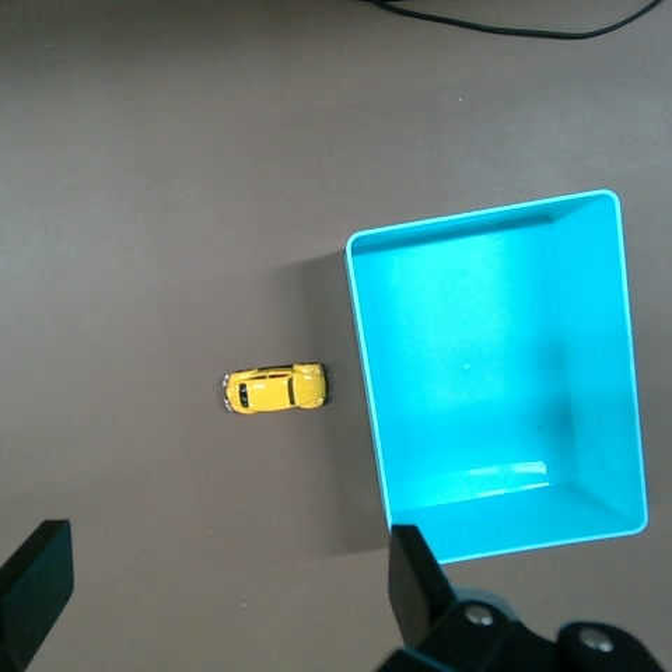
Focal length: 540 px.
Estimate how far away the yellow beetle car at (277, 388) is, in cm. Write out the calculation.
Physical size ~ 10.6 cm
Edges: (225, 393), (325, 384)
Size in pixels = sqrt((325 - 225)**2 + (393 - 384)**2) = 100 px
Distance from the camera = focal length * physical size / size in pixels = 540 * 10.6 / 100 = 57.2 cm
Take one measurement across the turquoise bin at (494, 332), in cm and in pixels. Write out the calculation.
Physical size ~ 24.9 cm
Edges: (368, 400), (633, 359)
Size in pixels = sqrt((633 - 368)**2 + (400 - 359)**2) = 268 px
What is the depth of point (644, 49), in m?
0.536
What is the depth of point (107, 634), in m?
0.630
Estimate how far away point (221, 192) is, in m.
0.562
